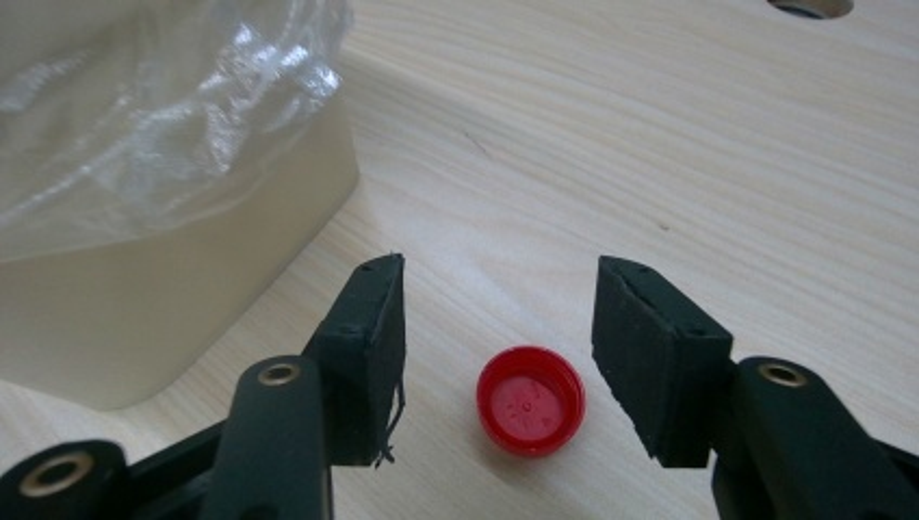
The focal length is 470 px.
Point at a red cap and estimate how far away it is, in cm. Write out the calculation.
Pixel: (532, 399)
Endpoints: (531, 347), (531, 456)
Span in pixels = 456 - 347 = 109 px
True span ≈ 3.2 cm
Distance = focal length * true span / span in pixels = 470 * 3.2 / 109 = 13.8 cm
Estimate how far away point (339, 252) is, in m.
0.189
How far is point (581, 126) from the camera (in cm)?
22.5
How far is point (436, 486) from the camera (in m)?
0.140
